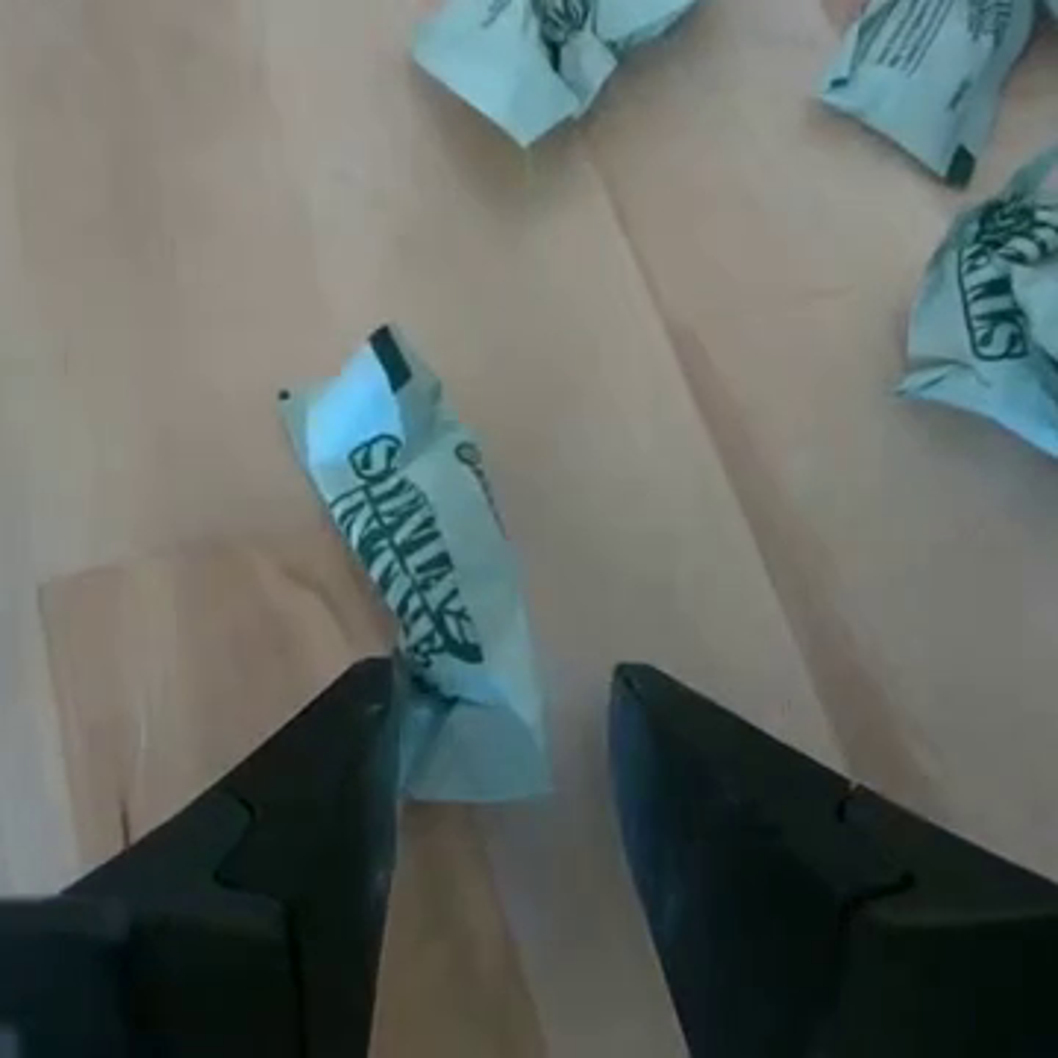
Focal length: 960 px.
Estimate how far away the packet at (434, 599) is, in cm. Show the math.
Actual span ≈ 5.3 cm
Edges: (356, 352), (499, 800)
Apparent span = √((499 − 356)² + (800 − 352)²) = 470 px
Depth = focal length × actual span ÷ apparent span = 960 × 5.3 ÷ 470 = 10.8 cm
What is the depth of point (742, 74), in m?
0.144
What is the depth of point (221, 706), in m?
0.111
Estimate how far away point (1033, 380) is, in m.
0.114
